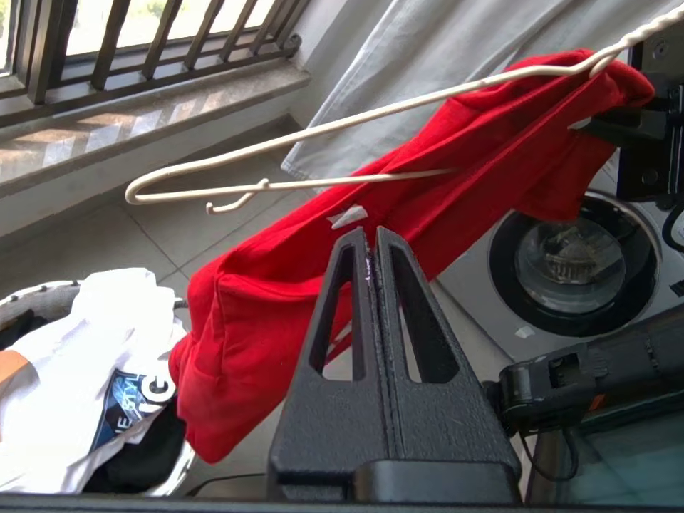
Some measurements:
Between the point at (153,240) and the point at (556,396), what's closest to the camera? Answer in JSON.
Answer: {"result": "point at (556,396)"}
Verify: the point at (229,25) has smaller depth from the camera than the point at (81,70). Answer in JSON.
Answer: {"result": false}
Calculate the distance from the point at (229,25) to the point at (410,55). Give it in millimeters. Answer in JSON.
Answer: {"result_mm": 596}
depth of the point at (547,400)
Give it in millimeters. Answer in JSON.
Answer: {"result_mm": 576}
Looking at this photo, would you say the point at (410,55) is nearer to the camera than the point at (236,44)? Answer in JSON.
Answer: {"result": true}
